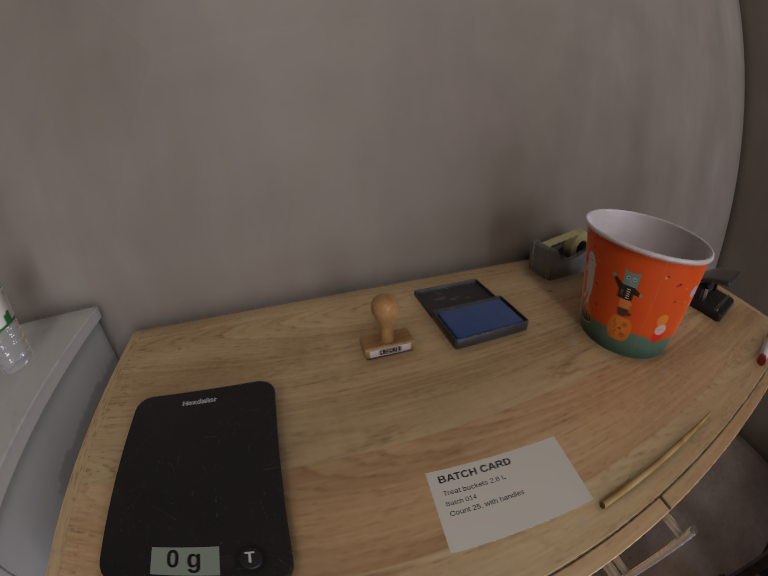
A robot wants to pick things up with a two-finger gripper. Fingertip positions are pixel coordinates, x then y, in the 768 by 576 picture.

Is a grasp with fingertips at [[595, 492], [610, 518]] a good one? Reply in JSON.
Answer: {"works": false, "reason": "off_balance"}

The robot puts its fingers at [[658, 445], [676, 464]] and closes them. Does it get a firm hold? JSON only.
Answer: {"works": true}

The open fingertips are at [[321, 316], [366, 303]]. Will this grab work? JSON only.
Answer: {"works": false, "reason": "misses"}

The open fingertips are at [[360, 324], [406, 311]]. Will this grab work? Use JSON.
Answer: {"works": true}

